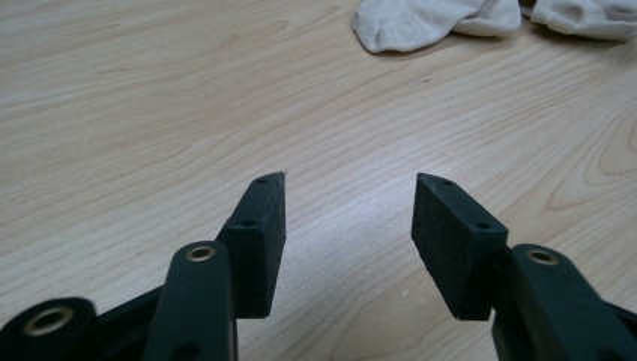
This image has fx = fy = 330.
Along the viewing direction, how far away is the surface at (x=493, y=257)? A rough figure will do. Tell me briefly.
Approximately 0.07 meters.
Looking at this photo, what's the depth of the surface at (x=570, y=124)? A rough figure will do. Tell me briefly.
Close to 0.20 meters.
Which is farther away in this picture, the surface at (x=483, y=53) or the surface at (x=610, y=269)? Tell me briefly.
I think the surface at (x=483, y=53).
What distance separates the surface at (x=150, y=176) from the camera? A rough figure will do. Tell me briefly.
Approximately 0.17 meters.
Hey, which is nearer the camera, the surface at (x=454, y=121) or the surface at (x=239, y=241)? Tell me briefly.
The surface at (x=239, y=241) is nearer.
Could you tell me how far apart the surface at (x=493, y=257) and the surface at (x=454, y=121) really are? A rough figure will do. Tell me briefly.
It's about 0.14 meters.
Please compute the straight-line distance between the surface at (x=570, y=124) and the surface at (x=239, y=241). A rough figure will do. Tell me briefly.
Best guess: 0.22 meters.
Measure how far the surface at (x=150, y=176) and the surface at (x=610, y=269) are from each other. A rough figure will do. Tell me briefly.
I'd say 0.22 meters.
